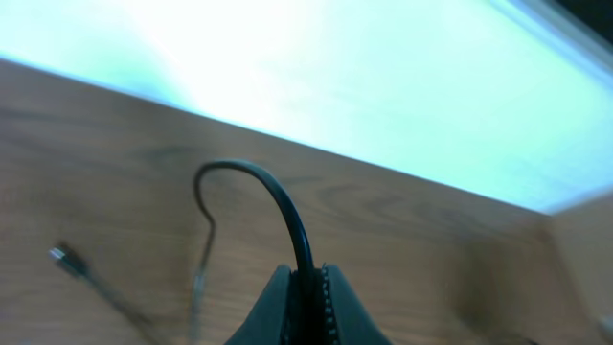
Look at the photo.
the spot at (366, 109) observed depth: 53 cm
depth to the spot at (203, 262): 41 cm
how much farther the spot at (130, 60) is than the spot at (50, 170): 6 cm
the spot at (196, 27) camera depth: 40 cm
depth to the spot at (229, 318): 40 cm
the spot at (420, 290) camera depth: 56 cm
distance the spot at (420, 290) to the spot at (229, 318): 35 cm
